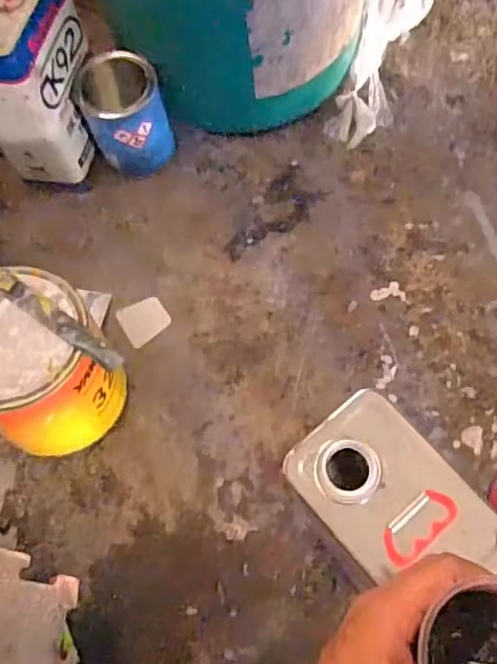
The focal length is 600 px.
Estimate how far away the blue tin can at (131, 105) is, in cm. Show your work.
Edge pixels: (107, 51), (143, 176)
Physical size ≈ 17.9 cm
Size in the image = √((143 - 107)² + (176 - 51)²) = 130 px
Depth = focal length · physical size / size in the image = 600 · 17.9 / 130 = 82.6 cm
